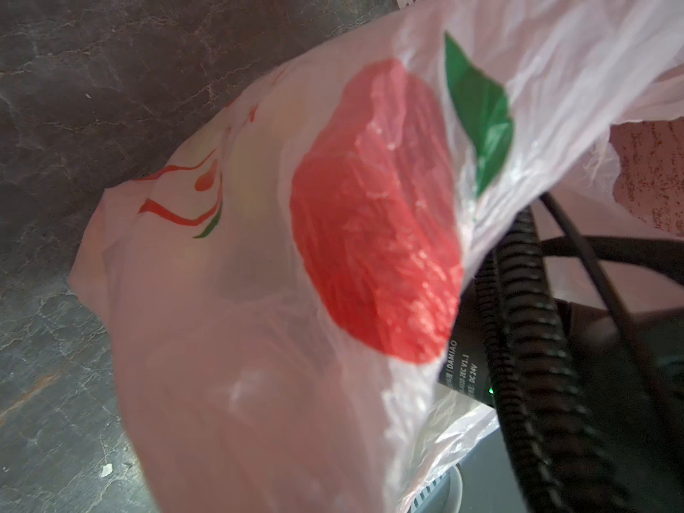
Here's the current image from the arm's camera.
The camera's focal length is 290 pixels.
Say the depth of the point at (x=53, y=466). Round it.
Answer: 19 cm.
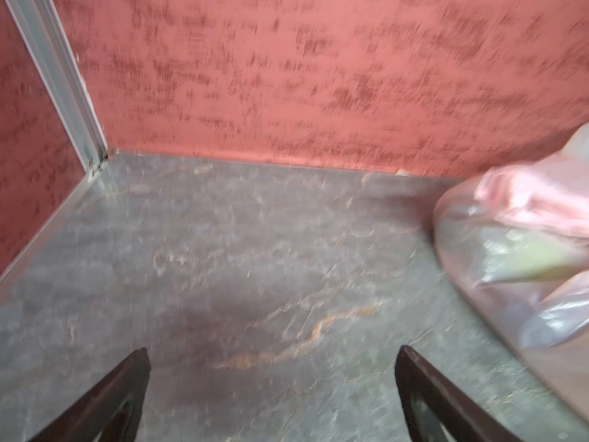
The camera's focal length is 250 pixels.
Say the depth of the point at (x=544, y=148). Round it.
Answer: 49 cm.
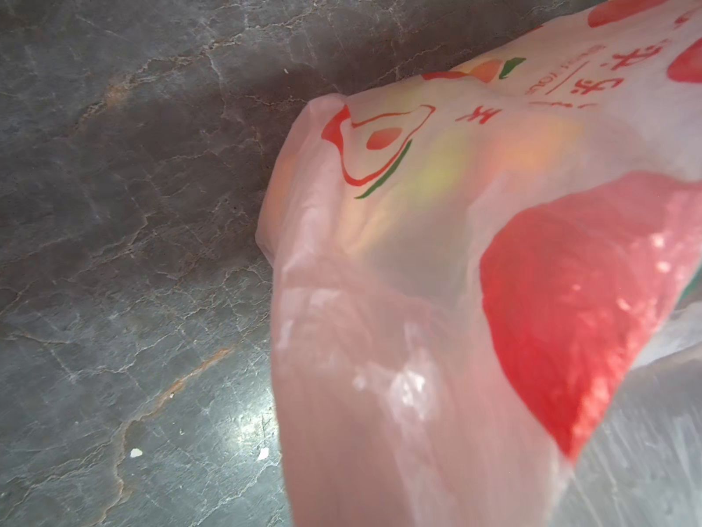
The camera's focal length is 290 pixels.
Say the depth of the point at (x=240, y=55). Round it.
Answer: 21 cm.
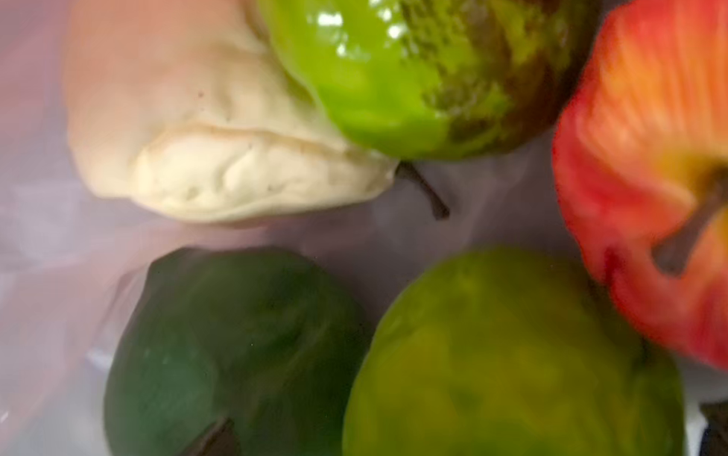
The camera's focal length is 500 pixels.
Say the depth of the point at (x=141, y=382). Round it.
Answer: 13 cm.
